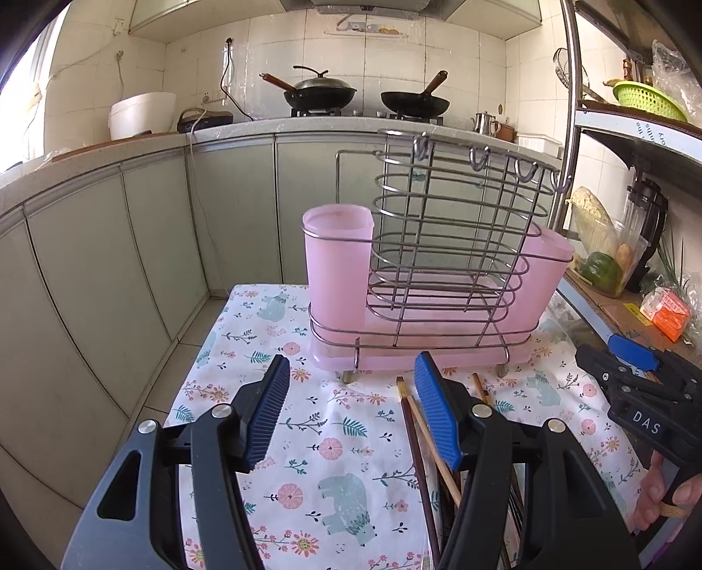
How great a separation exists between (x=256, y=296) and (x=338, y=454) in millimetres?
260

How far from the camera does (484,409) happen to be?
0.236 ft

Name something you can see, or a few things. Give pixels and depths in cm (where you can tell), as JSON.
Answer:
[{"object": "chopsticks", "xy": [415, 444], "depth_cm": 20.8}, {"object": "flowered cloth", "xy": [324, 443], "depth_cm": 21.0}, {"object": "wire rack", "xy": [438, 272]}, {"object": "upright pink cup", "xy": [335, 262], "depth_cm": 21.4}]

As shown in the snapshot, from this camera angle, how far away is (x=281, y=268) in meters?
1.08

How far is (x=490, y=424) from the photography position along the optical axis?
0.215 feet

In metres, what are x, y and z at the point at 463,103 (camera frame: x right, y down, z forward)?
(0.623, -1.030, 1.147)

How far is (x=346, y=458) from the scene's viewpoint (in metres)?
0.20

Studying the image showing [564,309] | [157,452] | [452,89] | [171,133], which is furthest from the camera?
[452,89]

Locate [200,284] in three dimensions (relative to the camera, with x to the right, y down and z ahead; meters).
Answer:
(-0.666, -0.021, 1.063)

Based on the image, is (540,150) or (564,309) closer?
(564,309)

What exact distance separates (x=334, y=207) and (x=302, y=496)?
25.0 cm

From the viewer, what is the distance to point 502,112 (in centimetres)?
99.2

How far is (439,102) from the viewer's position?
880 millimetres

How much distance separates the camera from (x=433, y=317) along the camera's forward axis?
1.026ft

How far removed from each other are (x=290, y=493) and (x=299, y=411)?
0.280 ft

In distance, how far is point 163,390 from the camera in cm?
70.0

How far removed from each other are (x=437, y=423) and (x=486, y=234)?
1089mm

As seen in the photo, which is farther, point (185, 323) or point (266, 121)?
point (185, 323)
